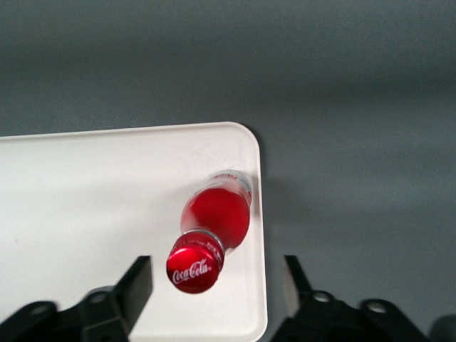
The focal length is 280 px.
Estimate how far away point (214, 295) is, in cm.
32.9
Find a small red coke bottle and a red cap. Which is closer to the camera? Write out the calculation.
Small red coke bottle: pixel (216, 214), depth ≈ 18.7 cm
Red cap: pixel (195, 259), depth ≈ 14.0 cm
Depths: 14.0 < 18.7
Closer: red cap
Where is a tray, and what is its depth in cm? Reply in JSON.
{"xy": [92, 201], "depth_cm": 32.2}
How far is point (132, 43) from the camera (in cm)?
30.0
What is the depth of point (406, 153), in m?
0.298
